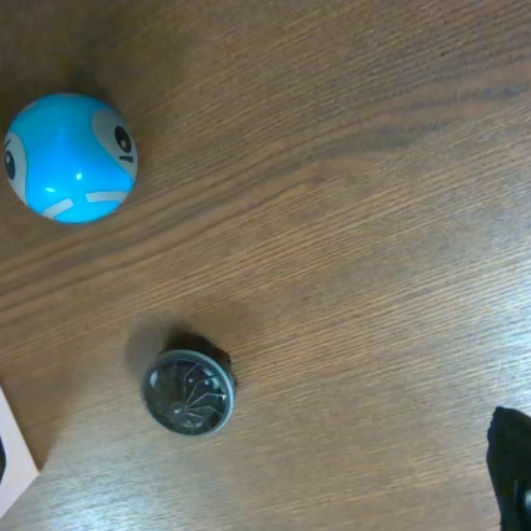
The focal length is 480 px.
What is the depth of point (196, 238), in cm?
26.3
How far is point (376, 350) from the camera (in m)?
0.259
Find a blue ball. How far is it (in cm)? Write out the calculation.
Position in the image: (70, 149)
Edge pixels: (5, 159), (136, 159)
Apparent size = 136 - 5 = 131 px
Real size ≈ 5.8 cm
Distance from the camera = focal length * real size / apparent size = 480 * 5.8 / 131 = 21.3 cm
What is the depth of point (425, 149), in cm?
23.1
